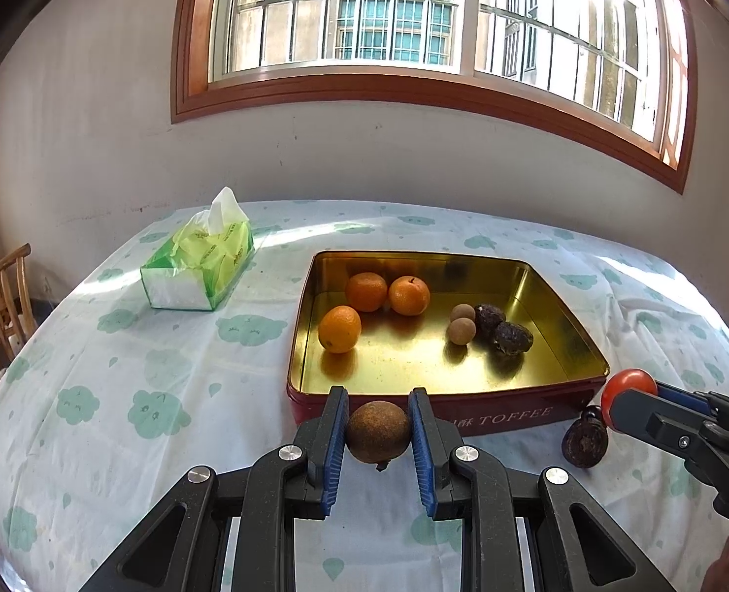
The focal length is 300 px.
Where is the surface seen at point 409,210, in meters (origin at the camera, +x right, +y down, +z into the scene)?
(0.084, -0.165, 0.564)

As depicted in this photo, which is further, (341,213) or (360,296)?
(341,213)

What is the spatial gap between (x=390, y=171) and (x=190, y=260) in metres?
0.525

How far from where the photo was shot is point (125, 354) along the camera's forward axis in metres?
0.229

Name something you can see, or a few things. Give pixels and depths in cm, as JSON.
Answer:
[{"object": "green tissue pack", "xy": [198, 264], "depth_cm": 27.5}, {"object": "brown round fruit", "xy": [378, 432], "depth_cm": 9.9}, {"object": "red toffee tin", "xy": [474, 417], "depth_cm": 17.0}, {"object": "cloud-patterned tablecloth", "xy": [129, 377], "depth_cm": 20.7}]

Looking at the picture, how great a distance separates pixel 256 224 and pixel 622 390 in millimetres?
521

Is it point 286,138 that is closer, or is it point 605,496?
point 605,496

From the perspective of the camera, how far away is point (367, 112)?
59.7cm

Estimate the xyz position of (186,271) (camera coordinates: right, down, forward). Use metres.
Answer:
(-0.179, -0.027, 0.269)

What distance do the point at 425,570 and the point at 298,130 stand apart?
0.772 metres

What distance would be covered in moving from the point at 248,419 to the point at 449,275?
0.242m

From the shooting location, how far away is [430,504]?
0.065m

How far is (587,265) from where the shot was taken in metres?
0.402

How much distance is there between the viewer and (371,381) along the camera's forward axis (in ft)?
0.749

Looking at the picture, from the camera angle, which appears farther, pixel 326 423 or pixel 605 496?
pixel 605 496

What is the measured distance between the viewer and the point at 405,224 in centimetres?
50.4

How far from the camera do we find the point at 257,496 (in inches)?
2.32

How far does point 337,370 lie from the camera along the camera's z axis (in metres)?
0.235
